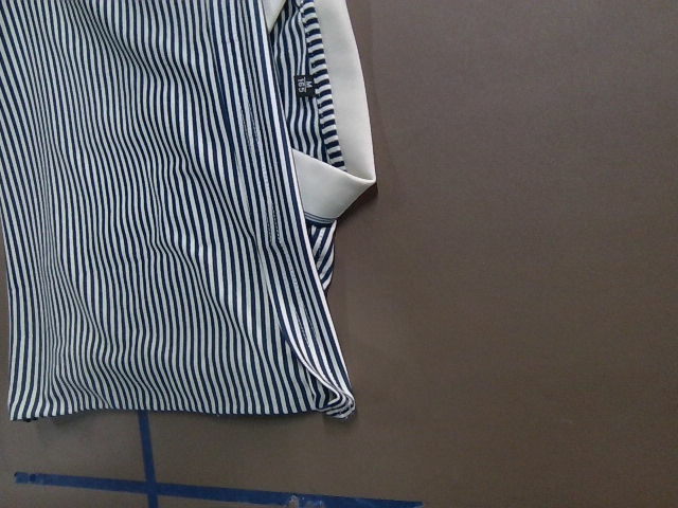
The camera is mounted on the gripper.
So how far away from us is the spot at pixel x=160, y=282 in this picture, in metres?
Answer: 0.373 m
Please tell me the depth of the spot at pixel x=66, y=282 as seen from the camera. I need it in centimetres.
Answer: 40.6 cm
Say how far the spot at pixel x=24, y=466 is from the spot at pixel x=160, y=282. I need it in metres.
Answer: 0.231 m
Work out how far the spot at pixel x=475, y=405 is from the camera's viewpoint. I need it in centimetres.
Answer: 29.5 cm
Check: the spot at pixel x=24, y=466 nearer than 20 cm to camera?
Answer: nope
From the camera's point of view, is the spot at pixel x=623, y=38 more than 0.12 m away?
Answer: yep
